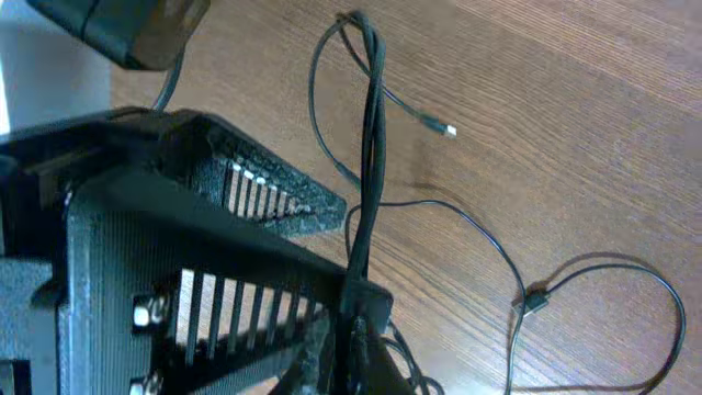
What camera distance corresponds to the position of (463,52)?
1.141 feet

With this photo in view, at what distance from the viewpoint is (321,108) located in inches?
14.79

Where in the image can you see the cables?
(371, 143)

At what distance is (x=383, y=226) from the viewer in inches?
14.23

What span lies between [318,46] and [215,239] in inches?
13.62

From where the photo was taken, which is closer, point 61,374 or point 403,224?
point 61,374

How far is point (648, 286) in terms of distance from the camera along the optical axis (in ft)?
1.03

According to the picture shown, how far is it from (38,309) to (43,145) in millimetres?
48

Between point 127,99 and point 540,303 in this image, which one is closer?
point 540,303

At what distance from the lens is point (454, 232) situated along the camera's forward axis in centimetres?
34.8

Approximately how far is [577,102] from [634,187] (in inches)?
3.59

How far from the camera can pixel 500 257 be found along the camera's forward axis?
0.34 metres

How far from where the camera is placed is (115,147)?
0.10m

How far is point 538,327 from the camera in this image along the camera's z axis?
1.089ft

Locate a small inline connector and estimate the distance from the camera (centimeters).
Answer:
[535,298], 32.9 centimeters

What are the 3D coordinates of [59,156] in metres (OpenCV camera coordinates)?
(-0.073, -0.010, 0.089)

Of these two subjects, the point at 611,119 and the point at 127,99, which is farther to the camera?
the point at 127,99

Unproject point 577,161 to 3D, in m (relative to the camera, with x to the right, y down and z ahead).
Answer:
(0.212, -0.032, 0.327)

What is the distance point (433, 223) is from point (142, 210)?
0.31 metres
